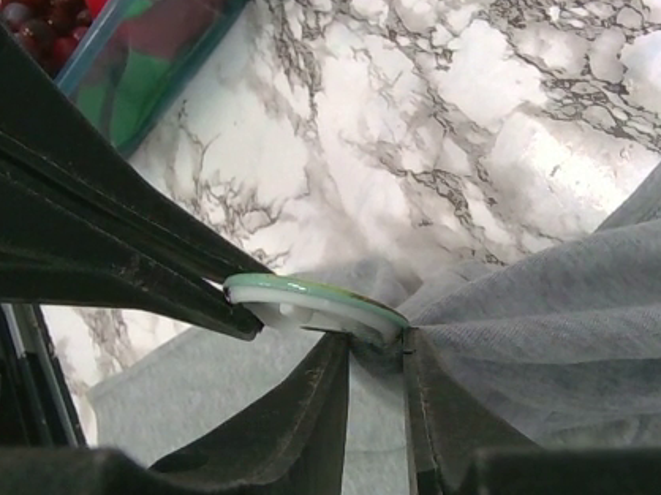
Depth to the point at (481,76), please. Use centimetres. ~29.4 centimetres
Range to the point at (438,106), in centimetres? ~30.7 centimetres
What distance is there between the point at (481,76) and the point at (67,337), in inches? ~14.9 inches
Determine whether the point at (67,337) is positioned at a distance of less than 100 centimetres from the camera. Yes
